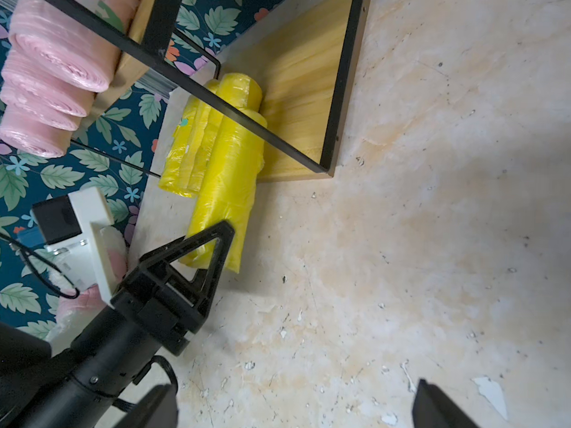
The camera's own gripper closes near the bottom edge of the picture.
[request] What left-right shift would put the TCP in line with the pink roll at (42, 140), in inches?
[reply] 8.8 in left, more or less.
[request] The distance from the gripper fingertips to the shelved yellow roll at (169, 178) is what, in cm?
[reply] 37.8 cm from the fingertips.
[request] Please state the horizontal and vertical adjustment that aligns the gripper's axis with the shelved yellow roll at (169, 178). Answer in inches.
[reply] It's 6.4 in left and 1.7 in down in the gripper's frame.
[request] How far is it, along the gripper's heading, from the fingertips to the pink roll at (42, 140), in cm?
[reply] 21.7 cm ahead.
